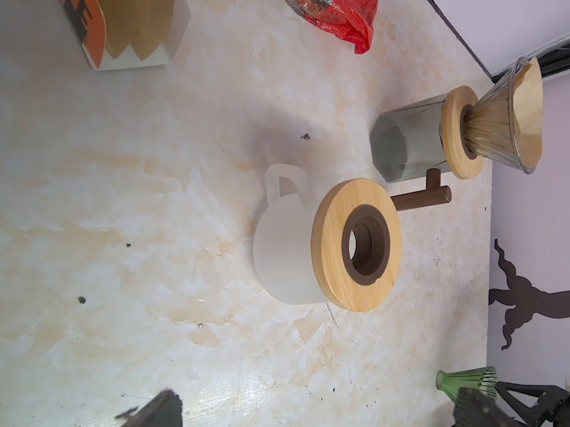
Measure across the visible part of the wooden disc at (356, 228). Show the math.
True span ≈ 9.7 cm
Endpoints: (356, 179), (356, 311)
Span in pixels = 311 − 179 = 132 px
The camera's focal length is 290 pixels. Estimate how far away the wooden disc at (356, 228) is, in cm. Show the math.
Distance = focal length × true span / span in pixels = 290 × 9.7 / 132 = 21.3 cm
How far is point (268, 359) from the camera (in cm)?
29.0
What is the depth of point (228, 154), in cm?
26.1
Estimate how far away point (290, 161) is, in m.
0.306
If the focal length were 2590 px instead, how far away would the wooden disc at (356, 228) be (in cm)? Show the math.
Distance = focal length × true span / span in pixels = 2590 × 9.7 / 132 = 190.3 cm
